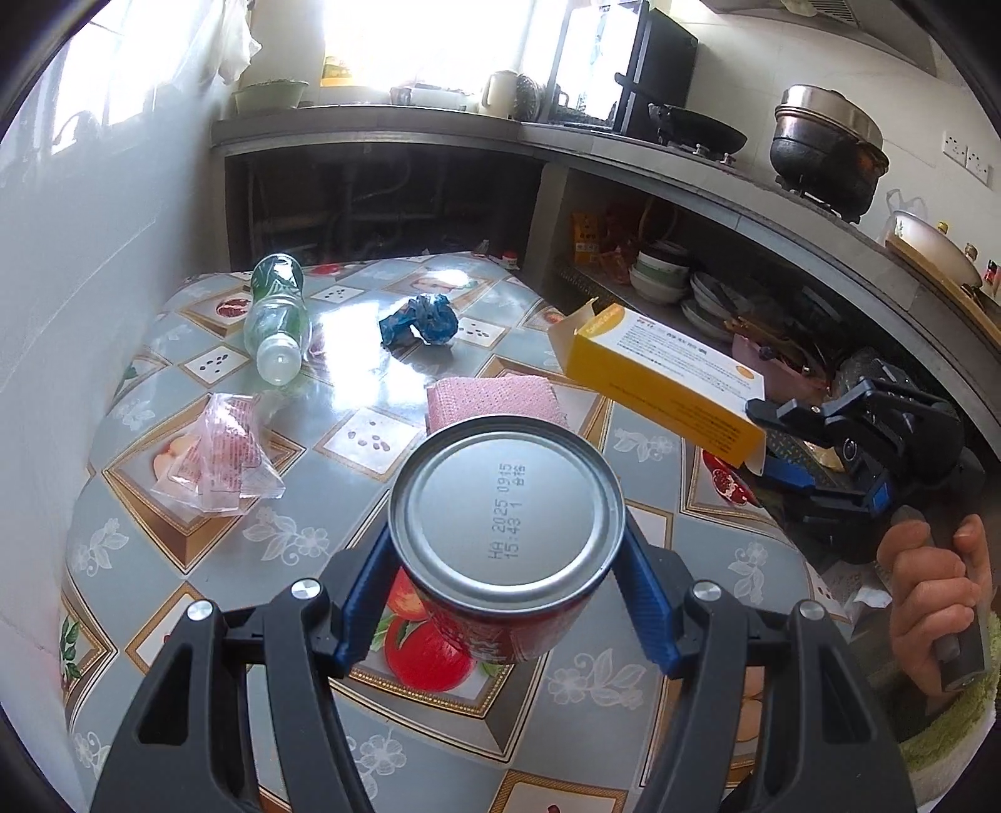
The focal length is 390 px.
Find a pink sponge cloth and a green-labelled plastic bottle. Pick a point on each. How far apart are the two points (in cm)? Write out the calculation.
Pink sponge cloth: pixel (453, 399), depth ≈ 29.4 cm
Green-labelled plastic bottle: pixel (276, 326), depth ≈ 29.0 cm
Offset in the image plane ≈ 17.5 cm
Depth offset = 29.4 - 29.0 = 0.4 cm
Distance = √(offset in the image plane² + depth offset²) = √(17.5² + 0.4²) = 17.5 cm
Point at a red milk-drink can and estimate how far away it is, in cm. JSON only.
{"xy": [505, 509], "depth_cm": 9.7}
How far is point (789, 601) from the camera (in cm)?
21.5
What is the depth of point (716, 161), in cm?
62.9
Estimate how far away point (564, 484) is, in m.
0.102
